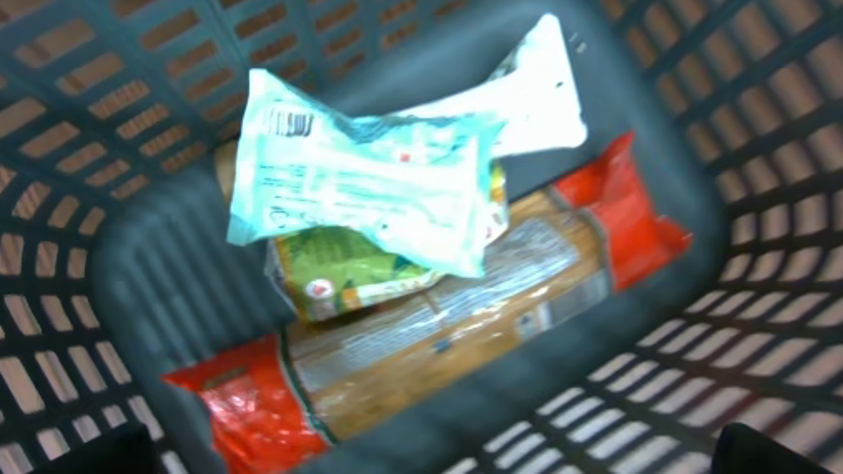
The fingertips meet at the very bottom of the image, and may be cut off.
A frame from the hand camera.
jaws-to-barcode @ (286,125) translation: 2.6 in to the left / 0.7 in up / 7.6 in forward.
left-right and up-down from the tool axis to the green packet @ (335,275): 1.8 in to the left / 2.2 in down.
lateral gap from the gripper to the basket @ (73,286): 7.5 in to the left.
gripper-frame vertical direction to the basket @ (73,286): Down.
